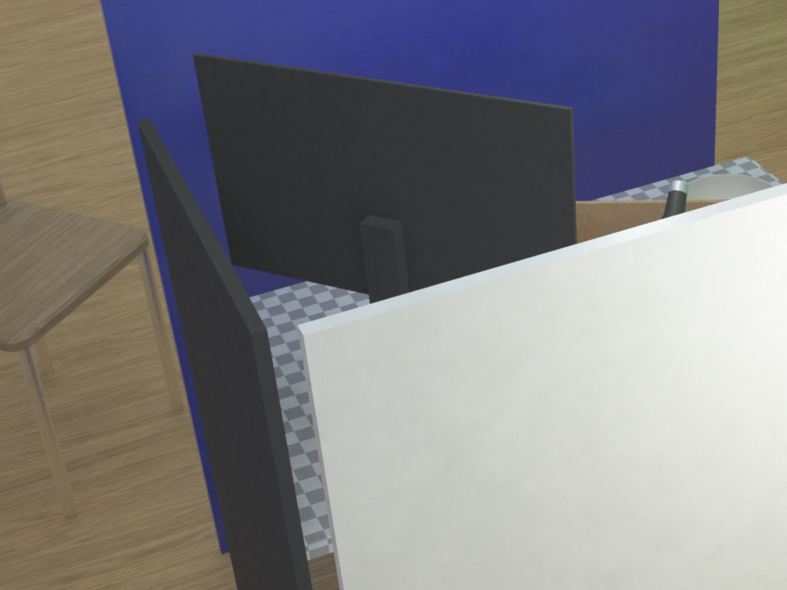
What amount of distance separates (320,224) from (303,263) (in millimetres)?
87

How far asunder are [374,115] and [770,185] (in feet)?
2.73

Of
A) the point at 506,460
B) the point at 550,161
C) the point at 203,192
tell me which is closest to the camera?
the point at 506,460

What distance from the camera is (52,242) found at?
3099mm

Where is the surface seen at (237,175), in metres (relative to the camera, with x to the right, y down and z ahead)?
(-0.233, -0.178, 2.215)

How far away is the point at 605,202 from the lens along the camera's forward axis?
2405 mm

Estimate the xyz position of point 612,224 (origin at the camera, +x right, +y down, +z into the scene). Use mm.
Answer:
(358, -116, 2424)

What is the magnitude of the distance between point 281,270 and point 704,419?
80.0 centimetres

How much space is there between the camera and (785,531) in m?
1.86

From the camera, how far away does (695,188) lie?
2565mm

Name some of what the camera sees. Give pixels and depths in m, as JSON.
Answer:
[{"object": "monitor", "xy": [382, 176], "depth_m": 2.081}]

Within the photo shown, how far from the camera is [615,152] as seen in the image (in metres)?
2.79

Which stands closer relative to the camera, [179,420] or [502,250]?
[502,250]

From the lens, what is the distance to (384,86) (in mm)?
1993

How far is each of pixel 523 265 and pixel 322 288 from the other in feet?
3.33

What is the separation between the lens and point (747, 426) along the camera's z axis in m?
1.74

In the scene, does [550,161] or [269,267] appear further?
[269,267]

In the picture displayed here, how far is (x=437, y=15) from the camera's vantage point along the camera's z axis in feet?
8.22
